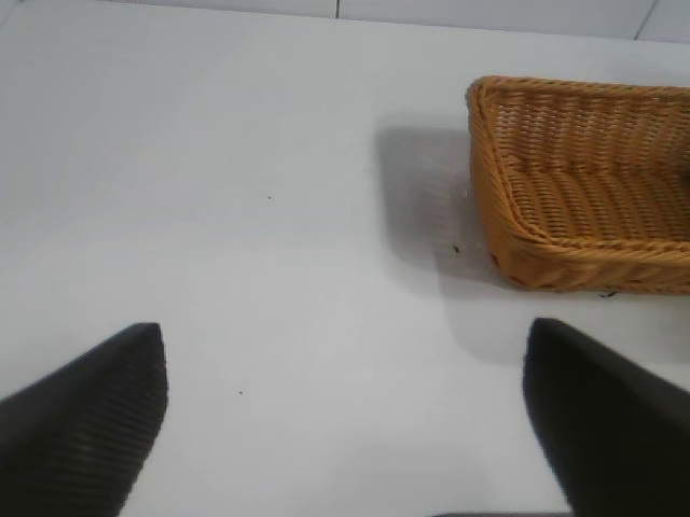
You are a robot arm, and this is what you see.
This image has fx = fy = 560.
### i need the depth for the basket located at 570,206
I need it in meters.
Maybe 0.507 meters.

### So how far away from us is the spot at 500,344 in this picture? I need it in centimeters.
It's roughly 43.4 centimeters from the lens.

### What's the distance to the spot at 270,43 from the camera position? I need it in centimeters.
The depth is 63.8 centimeters.

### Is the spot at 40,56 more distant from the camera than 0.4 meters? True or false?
True.

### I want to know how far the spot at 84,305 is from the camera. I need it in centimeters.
About 42.2 centimeters from the camera.

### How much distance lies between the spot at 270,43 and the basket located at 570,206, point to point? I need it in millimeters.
I get 379 millimeters.

